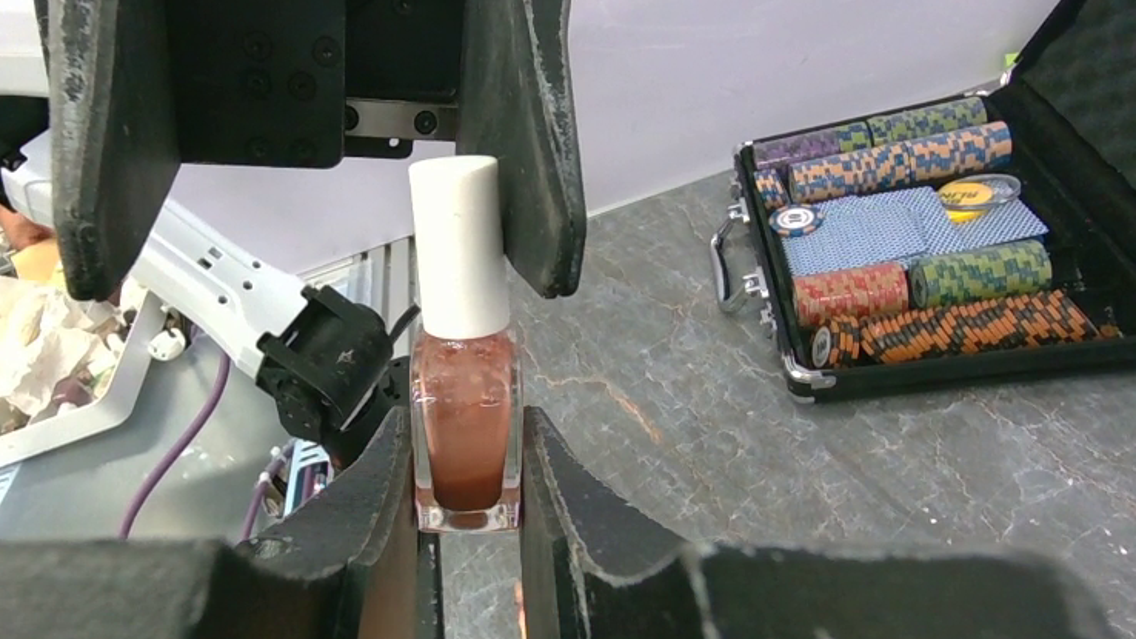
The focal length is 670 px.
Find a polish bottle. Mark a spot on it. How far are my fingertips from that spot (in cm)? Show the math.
Where the fingertips would meet: pixel (473, 419), depth: about 15.0 cm
Polish bottle: pixel (467, 404), depth: about 11.6 cm
Ahead = object depth - fingertip depth = 11.6 - 15.0 = -3.4 cm
Right of the fingertips: about -0.1 cm
Down from the fingertips: about -0.6 cm
Total distance = sqrt(ahead^2 + right^2 + down^2) = sqrt((-3.4)^2 + (-0.1)^2 + (-0.6)^2) = 3.5 cm
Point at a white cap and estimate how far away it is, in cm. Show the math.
Location: (453, 180)
Edges: (452, 158), (467, 337)
Apparent size = sqrt((467 - 452)^2 + (337 - 158)^2) = 180 px
True size: about 3.1 cm
Depth = focal length * true size / apparent size = 670 * 3.1 / 180 = 11.5 cm
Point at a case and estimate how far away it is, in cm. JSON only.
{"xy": [1061, 99], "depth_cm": 50.2}
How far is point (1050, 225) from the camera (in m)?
0.452
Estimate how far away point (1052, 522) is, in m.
0.347
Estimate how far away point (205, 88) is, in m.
0.149
